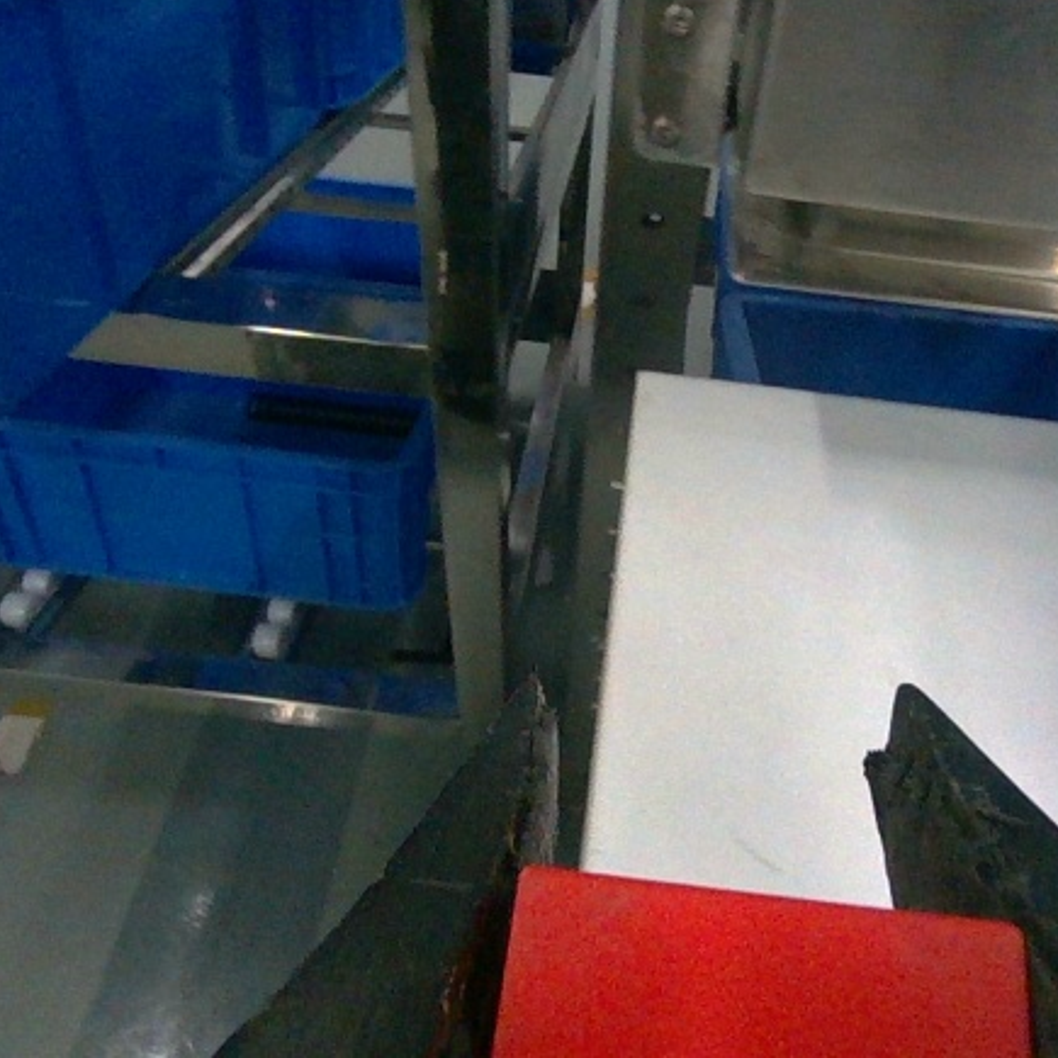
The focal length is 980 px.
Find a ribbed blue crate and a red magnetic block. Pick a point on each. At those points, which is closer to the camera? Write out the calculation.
Ribbed blue crate: at (215, 485), depth: about 81.5 cm
Red magnetic block: at (621, 966), depth: about 6.3 cm
Compare the depths: 6.3 < 81.5
Closer: red magnetic block
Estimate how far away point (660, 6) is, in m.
0.397
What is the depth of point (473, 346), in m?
0.512
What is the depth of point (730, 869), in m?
0.276
